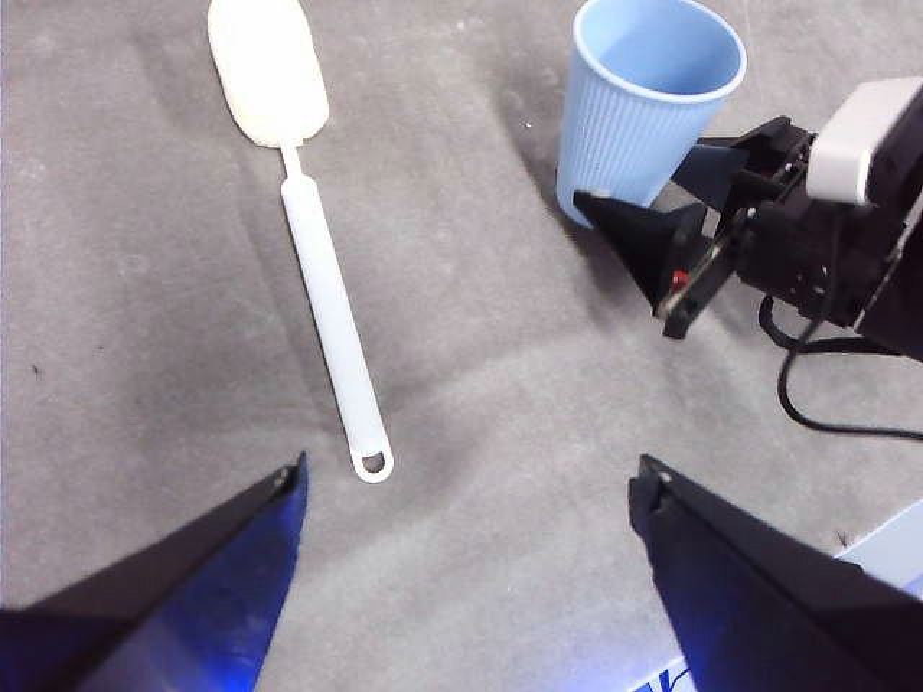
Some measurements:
To remove the light blue ribbed cup from the shot by discarding one half, left or right, which half goes?
right

If a gradient fades the image to black at its bottom edge, which of the handle or the light blue ribbed cup would be dimmed more?
the handle

On which side should I place a label so it stays clear of the light blue ribbed cup, right or left?
left

